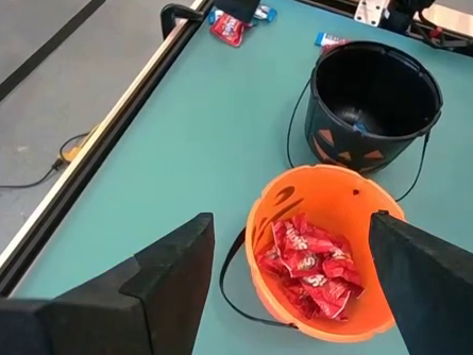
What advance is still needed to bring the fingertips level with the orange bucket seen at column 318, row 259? 27 cm
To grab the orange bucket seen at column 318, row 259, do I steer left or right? Right
